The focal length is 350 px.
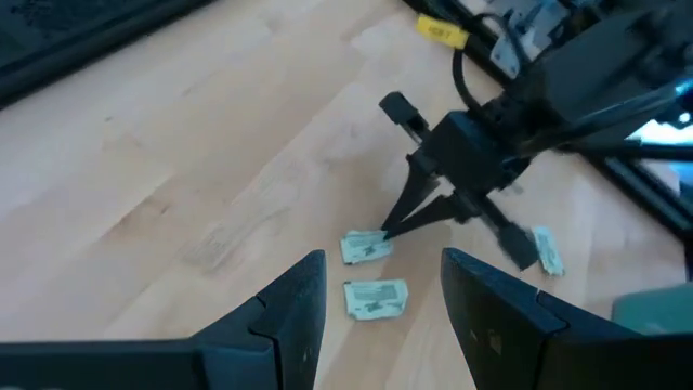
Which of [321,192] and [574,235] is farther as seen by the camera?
[574,235]

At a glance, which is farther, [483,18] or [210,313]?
[483,18]

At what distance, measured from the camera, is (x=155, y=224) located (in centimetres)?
25.2

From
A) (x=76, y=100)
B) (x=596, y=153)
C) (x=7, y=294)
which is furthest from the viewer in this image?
(x=596, y=153)

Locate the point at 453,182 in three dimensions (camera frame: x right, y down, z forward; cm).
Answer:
(8.2, -1.3, 27.6)

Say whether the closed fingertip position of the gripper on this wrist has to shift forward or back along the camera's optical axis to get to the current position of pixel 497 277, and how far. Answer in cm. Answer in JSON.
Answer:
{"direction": "back", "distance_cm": 2.8}

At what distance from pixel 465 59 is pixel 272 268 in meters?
0.426

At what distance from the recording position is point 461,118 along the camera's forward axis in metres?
0.262

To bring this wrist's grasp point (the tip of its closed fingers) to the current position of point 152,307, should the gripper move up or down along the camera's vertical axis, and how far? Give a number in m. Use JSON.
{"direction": "down", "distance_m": 0.053}

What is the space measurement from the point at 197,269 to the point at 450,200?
0.658 ft

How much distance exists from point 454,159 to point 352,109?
0.151 m

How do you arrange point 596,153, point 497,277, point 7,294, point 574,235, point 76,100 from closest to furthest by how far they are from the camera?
point 497,277 → point 7,294 → point 76,100 → point 574,235 → point 596,153

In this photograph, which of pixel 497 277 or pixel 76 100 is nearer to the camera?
pixel 497 277

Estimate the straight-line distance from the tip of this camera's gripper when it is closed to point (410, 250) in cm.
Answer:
23.5

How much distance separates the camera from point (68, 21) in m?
0.277

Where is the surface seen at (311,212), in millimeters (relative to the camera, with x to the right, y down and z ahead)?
(-33, 12, 309)

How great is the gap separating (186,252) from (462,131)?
220mm

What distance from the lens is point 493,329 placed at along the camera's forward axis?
0.075 metres

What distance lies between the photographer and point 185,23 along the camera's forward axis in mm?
334

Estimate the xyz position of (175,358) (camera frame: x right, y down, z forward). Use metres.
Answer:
(-0.017, 0.016, 0.035)

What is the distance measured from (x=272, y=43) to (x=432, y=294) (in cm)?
30.2

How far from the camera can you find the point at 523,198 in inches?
17.30

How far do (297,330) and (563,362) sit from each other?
4.6 cm

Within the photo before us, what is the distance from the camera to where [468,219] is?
0.921 feet

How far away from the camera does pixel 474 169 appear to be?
0.260 meters

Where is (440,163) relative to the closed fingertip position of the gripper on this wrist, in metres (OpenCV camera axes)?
(0.062, -0.047, 0.167)

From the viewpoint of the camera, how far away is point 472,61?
0.521 meters
